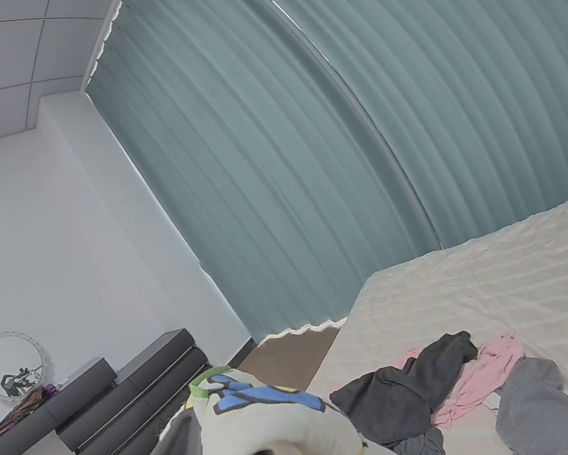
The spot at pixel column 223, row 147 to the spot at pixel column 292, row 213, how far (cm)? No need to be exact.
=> around 63 cm
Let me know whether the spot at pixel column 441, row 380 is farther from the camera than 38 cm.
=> yep
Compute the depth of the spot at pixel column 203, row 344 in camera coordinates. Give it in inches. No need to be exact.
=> around 78 in
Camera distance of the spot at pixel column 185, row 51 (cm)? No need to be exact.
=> around 159 cm
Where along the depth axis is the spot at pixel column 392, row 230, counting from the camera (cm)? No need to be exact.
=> around 154 cm
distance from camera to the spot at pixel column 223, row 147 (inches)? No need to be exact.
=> around 71 in
